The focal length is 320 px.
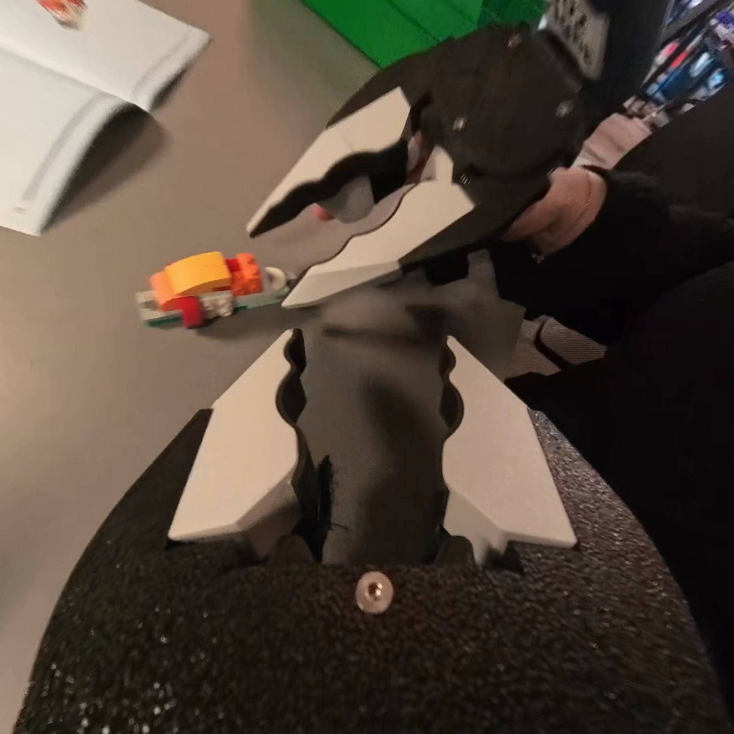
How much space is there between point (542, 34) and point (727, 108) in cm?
107.3

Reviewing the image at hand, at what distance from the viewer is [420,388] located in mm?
198

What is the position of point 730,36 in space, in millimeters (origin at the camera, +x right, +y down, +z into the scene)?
(3303, -3000, 2879)

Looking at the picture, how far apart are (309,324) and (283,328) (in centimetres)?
1.5

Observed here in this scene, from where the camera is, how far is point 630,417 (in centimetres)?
15.5

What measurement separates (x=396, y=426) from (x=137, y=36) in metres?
0.341

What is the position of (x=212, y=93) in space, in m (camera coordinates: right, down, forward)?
(-0.117, -0.208, 0.248)

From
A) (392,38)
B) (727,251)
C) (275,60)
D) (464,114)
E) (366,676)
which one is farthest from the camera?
(392,38)

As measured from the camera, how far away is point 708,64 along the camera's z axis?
10.340 feet

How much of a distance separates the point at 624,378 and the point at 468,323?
9.9cm

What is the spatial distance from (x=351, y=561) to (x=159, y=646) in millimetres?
116

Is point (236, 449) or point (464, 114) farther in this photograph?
point (464, 114)

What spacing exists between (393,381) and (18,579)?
17.1cm

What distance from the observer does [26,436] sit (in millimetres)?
128

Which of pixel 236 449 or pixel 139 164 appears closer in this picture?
pixel 236 449

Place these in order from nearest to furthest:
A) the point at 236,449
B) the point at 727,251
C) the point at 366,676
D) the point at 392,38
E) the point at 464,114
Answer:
1. the point at 366,676
2. the point at 236,449
3. the point at 464,114
4. the point at 727,251
5. the point at 392,38

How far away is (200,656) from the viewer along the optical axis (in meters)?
0.043

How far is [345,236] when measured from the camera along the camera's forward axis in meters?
0.233

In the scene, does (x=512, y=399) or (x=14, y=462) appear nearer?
(x=512, y=399)

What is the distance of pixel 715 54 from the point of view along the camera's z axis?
9.973ft

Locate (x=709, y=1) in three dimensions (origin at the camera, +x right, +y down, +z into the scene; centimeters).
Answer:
(173.3, -184.7, 160.7)

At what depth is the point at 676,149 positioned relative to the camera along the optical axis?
77.9 cm

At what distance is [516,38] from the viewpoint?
5.54 inches
